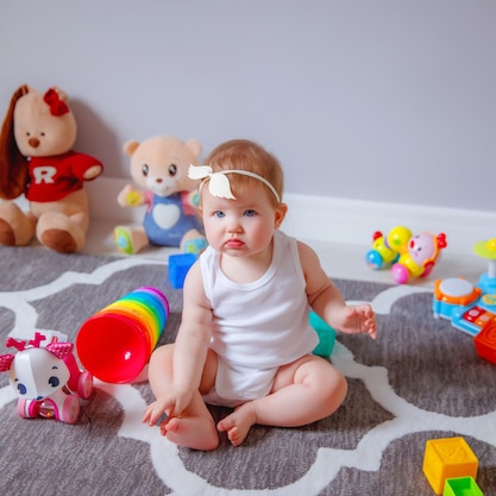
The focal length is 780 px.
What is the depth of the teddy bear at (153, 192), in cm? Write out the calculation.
Endpoints: (159, 136), (159, 246)
Actual size ≈ 27.5 cm
Apparent size = 246 - 136 = 110 px
Distance = focal length · actual size / apparent size = 780 · 27.5 / 110 = 195.0 cm
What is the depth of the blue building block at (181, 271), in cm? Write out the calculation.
Endpoints: (192, 252), (174, 289)
Actual size ≈ 9.1 cm
Apparent size = √((192 - 174)² + (289 - 252)²) = 41 px
Distance = focal length · actual size / apparent size = 780 · 9.1 / 41 = 173.1 cm
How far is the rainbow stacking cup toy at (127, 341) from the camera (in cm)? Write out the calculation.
Endpoints: (149, 286), (100, 381)
Actual size ≈ 19.5 cm
Apparent size = √((149 - 100)² + (381 - 286)²) = 107 px
Distance = focal length · actual size / apparent size = 780 · 19.5 / 107 = 142.1 cm
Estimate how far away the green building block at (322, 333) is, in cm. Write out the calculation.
Endpoints: (317, 314), (322, 357)
Actual size ≈ 8.3 cm
Apparent size = √((322 - 317)² + (357 - 314)²) = 43 px
Distance = focal length · actual size / apparent size = 780 · 8.3 / 43 = 150.6 cm
